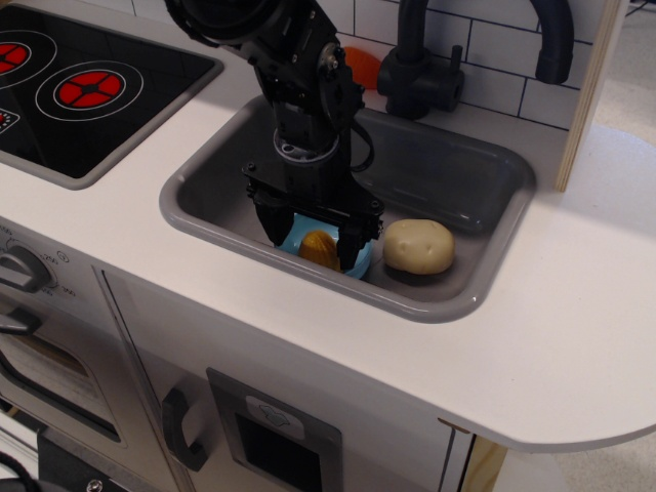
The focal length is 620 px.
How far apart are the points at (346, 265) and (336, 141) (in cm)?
10.6
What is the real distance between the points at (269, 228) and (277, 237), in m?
0.012
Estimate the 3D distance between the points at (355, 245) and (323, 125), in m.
0.095
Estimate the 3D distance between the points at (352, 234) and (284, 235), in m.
0.078
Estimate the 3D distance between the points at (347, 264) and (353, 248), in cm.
2.4
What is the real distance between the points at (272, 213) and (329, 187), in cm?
5.4
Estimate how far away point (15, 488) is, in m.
0.262
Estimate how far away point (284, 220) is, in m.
0.467
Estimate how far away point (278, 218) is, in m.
0.454
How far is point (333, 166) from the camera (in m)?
0.404
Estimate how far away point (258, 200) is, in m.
0.436
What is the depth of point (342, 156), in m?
0.415
